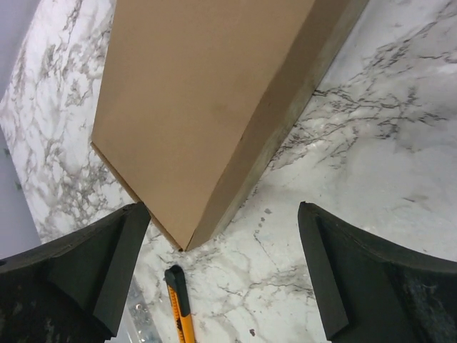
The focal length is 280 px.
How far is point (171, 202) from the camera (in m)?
0.261
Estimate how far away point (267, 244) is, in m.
0.284
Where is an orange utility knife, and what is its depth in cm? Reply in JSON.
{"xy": [175, 279], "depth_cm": 36.8}
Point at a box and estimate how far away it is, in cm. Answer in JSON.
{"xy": [210, 80], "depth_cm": 20.3}
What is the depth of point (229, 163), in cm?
21.1
